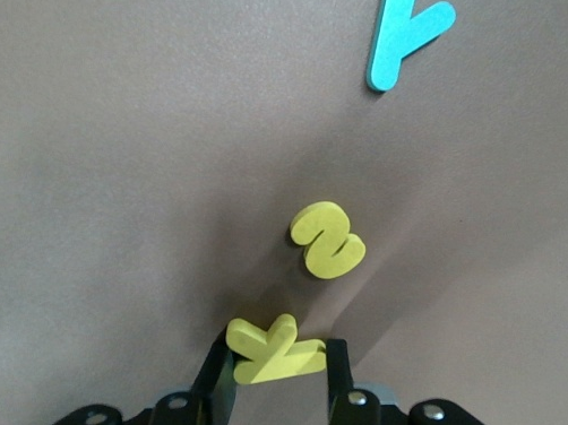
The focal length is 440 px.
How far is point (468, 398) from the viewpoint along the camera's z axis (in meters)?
0.17

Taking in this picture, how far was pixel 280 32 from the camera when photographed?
132mm

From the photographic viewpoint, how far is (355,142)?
0.14 metres

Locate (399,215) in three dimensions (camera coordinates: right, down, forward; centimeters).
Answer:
(4.0, 0.1, 14.9)

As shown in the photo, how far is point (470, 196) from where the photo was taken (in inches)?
5.88

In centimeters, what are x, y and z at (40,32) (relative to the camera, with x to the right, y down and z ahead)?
(-7.0, -5.2, 12.8)

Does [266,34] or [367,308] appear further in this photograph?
[367,308]

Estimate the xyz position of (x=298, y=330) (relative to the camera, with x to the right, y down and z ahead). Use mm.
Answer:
(5, 42, 157)

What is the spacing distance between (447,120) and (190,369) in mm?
123

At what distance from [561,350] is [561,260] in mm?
39

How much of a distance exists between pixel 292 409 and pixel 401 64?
129 millimetres

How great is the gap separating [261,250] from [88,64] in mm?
78

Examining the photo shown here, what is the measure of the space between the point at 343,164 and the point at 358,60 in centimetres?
3.3

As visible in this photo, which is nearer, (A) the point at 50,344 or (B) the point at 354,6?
(B) the point at 354,6

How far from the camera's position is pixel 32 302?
148mm

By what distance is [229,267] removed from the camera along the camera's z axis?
149mm

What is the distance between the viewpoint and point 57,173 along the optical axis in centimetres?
13.8

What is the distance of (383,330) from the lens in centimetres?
16.0

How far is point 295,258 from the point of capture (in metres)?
0.15

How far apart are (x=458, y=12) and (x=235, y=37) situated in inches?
2.79
